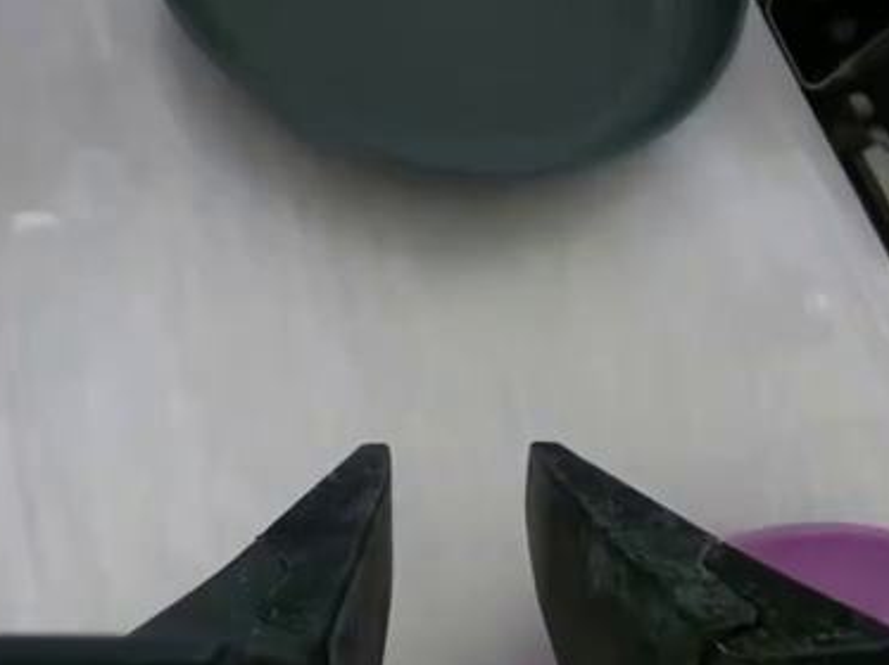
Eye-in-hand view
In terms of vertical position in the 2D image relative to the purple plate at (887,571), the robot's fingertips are further up.
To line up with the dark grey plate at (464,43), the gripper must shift right.
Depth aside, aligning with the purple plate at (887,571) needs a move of 13 centimeters to the right and 8 centimeters down.
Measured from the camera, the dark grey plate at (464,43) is 26 centimeters away.
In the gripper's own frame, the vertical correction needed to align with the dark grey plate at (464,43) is 6 centimeters up.
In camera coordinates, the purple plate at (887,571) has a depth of 22 centimeters.
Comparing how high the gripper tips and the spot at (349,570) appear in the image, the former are higher.
